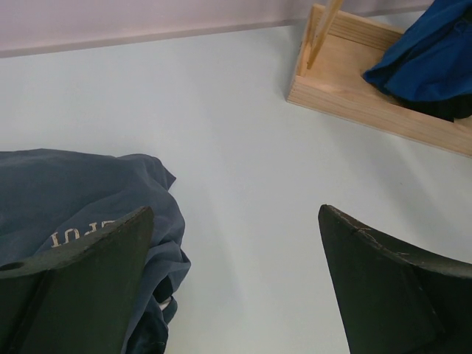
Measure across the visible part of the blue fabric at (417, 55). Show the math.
Real span ≈ 13.4 cm
Edge pixels: (417, 20), (417, 100)
Apparent span = 100 - 20 = 80 px
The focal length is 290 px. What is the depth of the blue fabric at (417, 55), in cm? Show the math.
Distance from the camera = focal length · real span / apparent span = 290 · 13.4 / 80 = 48.6 cm
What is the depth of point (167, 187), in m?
0.410
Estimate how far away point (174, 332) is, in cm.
34.6
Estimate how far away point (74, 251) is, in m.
0.087
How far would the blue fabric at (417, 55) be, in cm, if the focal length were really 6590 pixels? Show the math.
Distance from the camera = focal length · real span / apparent span = 6590 · 13.4 / 80 = 1103.8 cm
